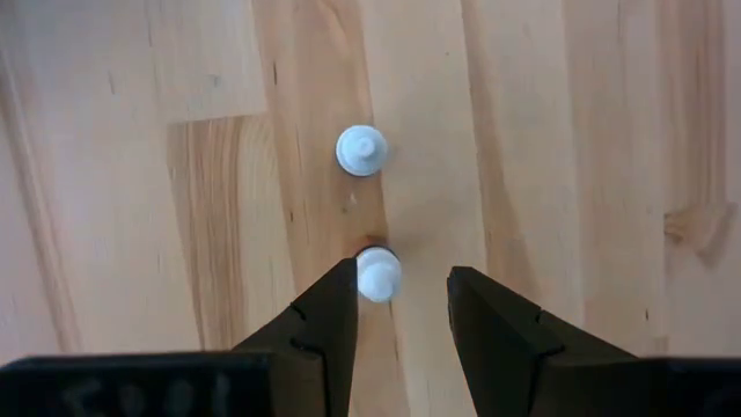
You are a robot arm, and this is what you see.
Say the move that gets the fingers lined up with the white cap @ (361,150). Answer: 0.5 inches left and 1.3 inches up in the gripper frame.
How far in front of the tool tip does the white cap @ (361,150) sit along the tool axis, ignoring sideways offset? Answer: 0.7 inches along the approach axis.
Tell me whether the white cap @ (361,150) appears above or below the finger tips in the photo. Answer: In the photo, the white cap @ (361,150) is above the finger tips.
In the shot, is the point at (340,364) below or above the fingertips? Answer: The point at (340,364) appears below the fingertips in the shot.
